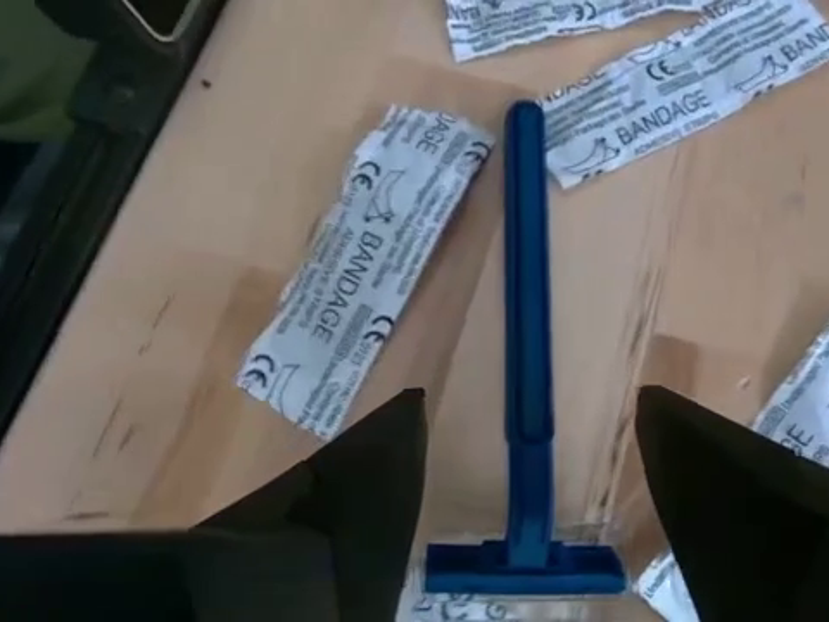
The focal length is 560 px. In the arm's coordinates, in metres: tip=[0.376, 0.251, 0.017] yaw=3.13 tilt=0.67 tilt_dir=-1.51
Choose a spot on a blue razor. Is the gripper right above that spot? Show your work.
Blue razor: at (525, 346)
Going straight down, the gripper lands at: (541, 408)
Offset right in the image: about -0.003 m
Offset up in the image: about 0.013 m
Image right, in the arm's axes = (cos(yaw), sin(yaw)) = (cos(3.13), sin(3.13)) = (-1.000, 0.012)
Image up, in the arm's axes = (-sin(yaw), cos(yaw)) = (-0.012, -1.000)
Move = offset right * image right + offset up * image up = -0.003 * (-1.000, 0.012) + 0.013 * (-0.012, -1.000) = (0.003, -0.013) m
Goal = tip + move = (0.376, 0.251) + (0.003, -0.013) = (0.379, 0.238) m
Length of the move = sqrt(0.003^2 + (-0.013)^2) = 0.013 m
Lined up (within 0.02 m)? 0.013 < 0.02, so yes
